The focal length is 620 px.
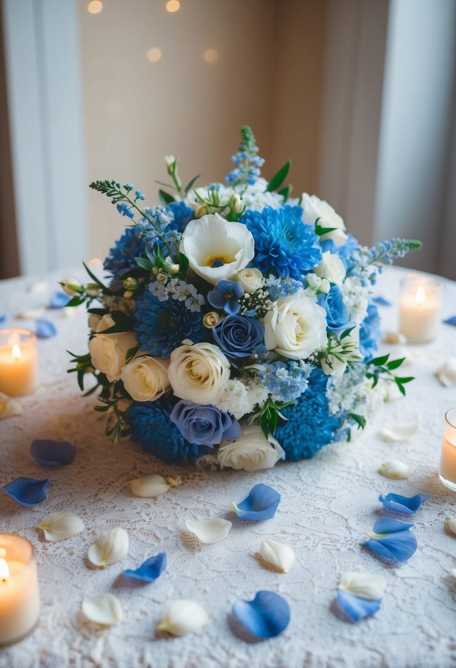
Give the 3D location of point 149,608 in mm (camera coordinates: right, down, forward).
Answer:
(-84, 294, 665)

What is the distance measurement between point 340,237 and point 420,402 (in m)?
0.36

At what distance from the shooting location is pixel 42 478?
929 mm

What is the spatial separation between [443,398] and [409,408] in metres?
0.08

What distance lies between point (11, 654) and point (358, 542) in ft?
1.36

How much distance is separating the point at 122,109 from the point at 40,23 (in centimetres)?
51

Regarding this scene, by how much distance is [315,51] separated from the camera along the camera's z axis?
292 cm

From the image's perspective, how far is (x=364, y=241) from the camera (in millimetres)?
2785

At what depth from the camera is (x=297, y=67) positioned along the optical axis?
9.89 feet

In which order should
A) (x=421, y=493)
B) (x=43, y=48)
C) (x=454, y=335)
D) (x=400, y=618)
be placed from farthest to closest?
(x=43, y=48) → (x=454, y=335) → (x=421, y=493) → (x=400, y=618)

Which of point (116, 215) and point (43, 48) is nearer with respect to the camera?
point (43, 48)

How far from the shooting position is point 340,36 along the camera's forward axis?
2.70m

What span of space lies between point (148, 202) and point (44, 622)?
2577 mm

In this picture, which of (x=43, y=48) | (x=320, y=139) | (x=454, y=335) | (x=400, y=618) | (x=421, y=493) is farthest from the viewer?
(x=320, y=139)

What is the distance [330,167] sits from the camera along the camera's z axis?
9.50 feet

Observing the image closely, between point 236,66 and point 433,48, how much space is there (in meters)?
0.95

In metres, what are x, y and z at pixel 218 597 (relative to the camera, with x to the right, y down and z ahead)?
(-0.01, 0.29, 0.68)

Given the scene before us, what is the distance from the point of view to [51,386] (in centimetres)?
123

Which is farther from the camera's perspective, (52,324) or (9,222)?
(9,222)

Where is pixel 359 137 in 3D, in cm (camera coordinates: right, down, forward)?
(57, -86, 271)

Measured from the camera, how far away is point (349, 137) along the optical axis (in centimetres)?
278

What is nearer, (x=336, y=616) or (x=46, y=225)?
(x=336, y=616)

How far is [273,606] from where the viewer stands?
65 centimetres
